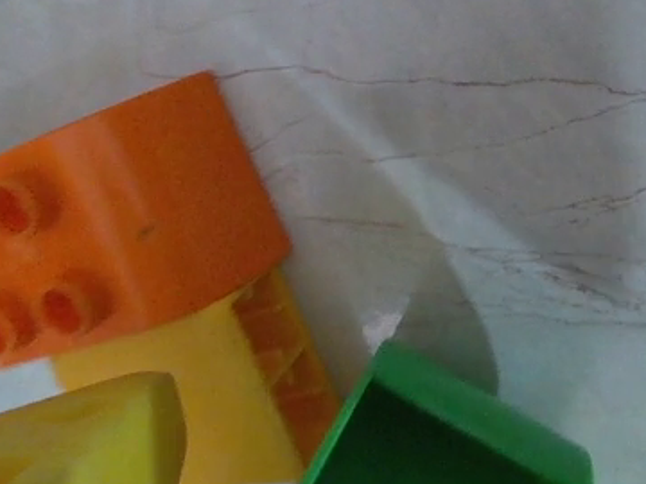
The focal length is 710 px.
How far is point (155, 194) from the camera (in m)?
0.100
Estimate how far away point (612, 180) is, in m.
0.096
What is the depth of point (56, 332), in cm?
10.1
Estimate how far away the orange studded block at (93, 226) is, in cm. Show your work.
Real span ≈ 3.0 cm
Edge pixels: (53, 133), (138, 331)
Apparent span = √((138 - 53)² + (331 - 133)²) = 215 px
Depth = focal length × real span / apparent span = 710 × 3.0 / 215 = 9.9 cm
